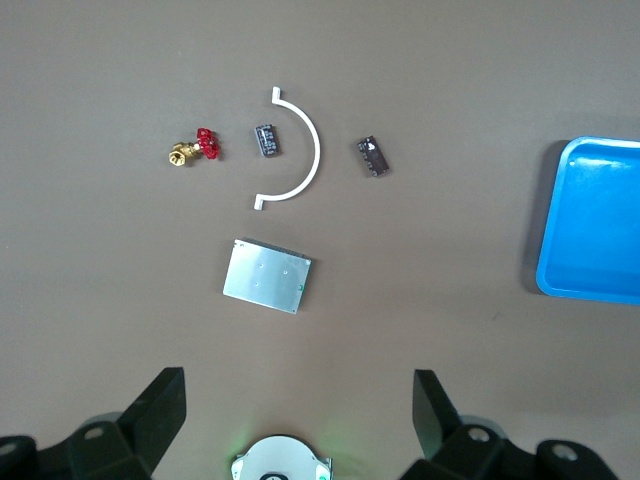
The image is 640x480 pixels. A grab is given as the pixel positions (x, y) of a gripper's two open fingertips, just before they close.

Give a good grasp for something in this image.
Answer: [[255, 145], [281, 137]]

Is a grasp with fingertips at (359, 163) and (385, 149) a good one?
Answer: Yes

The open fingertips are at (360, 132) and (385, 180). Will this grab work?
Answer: Yes

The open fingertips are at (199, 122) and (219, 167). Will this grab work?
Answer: Yes

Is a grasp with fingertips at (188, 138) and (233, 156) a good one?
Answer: No

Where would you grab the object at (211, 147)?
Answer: [[203, 167], [216, 121]]

